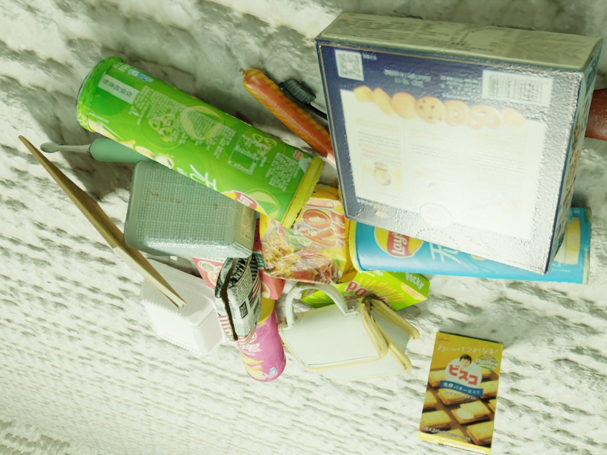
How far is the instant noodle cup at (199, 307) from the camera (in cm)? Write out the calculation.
Edges: (140, 297), (222, 331)
Physical span across the line of sight ≈ 13.6 cm
Span in the image = √((222 - 140)² + (331 - 297)²) = 89 px
Focal length ≈ 580 px
Depth = focal length × physical span / span in the image = 580 × 13.6 / 89 = 88.6 cm
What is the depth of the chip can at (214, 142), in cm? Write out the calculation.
Edges: (82, 84), (309, 197)
Physical span across the line of sight ≈ 22.9 cm
Span in the image = √((309 - 82)² + (197 - 84)²) = 254 px
Depth = focal length × physical span / span in the image = 580 × 22.9 / 254 = 52.3 cm
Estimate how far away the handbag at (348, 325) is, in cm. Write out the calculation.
Edges: (278, 328), (411, 366)
Physical span across the line of sight ≈ 17.6 cm
Span in the image = √((411 - 278)² + (366 - 328)²) = 138 px
Depth = focal length × physical span / span in the image = 580 × 17.6 / 138 = 74.0 cm
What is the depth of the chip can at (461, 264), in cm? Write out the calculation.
Edges: (349, 244), (589, 244)
Physical span across the line of sight ≈ 22.6 cm
Span in the image = 589 - 349 = 240 px
Depth = focal length × physical span / span in the image = 580 × 22.6 / 240 = 54.6 cm
